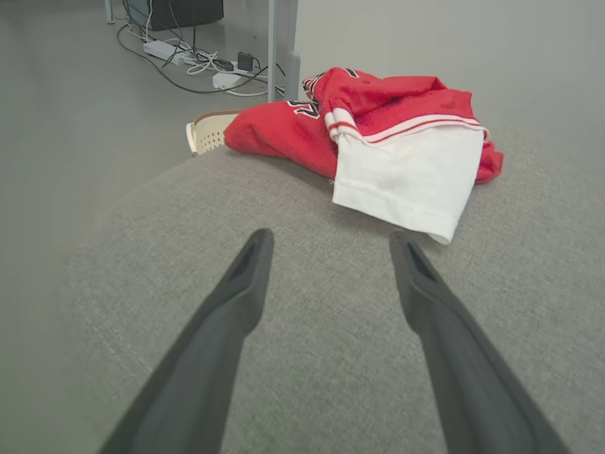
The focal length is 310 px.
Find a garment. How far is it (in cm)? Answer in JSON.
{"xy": [386, 133], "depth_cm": 23.8}
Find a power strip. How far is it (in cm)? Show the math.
Location: (159, 49)
Edge pixels: (143, 43), (192, 62)
Span in the image = sqrt((192 - 143)**2 + (62 - 43)**2) = 53 px
Real span ~ 28.5 cm
Distance from the camera = focal length * real span / span in the image = 310 * 28.5 / 53 = 166.7 cm
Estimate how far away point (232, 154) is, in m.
0.263
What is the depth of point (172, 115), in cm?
131.0
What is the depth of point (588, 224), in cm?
24.0
